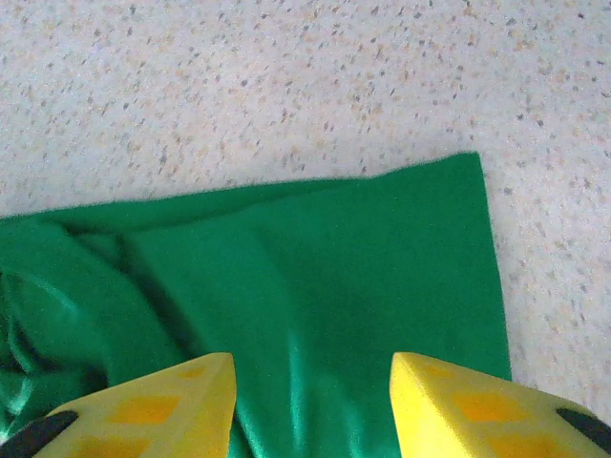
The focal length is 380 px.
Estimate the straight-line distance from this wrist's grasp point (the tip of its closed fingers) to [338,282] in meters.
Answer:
0.068

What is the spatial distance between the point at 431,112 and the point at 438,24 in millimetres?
38

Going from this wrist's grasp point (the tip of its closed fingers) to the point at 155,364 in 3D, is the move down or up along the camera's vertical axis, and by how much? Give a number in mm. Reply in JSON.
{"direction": "down", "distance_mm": 27}

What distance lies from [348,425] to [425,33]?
0.171 metres

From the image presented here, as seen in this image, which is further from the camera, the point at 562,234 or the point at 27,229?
the point at 27,229

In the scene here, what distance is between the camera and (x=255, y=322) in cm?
16.1

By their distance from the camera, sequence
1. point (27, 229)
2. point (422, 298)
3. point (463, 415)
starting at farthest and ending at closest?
point (27, 229) > point (422, 298) > point (463, 415)

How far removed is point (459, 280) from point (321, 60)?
0.120 meters

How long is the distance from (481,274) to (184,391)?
12.6cm

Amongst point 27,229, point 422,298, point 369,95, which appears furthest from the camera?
point 27,229

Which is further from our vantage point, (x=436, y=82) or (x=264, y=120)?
(x=264, y=120)

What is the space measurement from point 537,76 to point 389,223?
0.291 feet

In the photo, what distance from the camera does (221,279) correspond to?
170mm

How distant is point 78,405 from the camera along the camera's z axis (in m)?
0.066

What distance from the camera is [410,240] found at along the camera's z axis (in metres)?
0.156

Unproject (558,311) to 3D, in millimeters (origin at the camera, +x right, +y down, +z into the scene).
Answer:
(111, 35, 164)

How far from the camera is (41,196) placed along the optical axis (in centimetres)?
23.6

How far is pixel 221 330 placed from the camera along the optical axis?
6.51 inches

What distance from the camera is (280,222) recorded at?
166mm

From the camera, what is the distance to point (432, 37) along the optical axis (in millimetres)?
166

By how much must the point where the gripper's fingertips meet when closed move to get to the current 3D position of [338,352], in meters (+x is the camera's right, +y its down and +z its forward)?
(0.011, 0.014, 0.059)

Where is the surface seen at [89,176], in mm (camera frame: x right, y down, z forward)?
(-132, -34, 224)

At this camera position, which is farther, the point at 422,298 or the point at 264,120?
the point at 264,120

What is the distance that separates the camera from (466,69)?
0.164 m

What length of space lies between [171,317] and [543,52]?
201 millimetres

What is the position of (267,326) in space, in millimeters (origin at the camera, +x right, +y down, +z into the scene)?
(-17, 40, 159)

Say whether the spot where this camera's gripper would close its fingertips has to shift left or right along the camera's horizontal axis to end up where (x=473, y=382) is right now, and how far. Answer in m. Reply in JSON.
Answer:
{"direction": "right", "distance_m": 0.031}
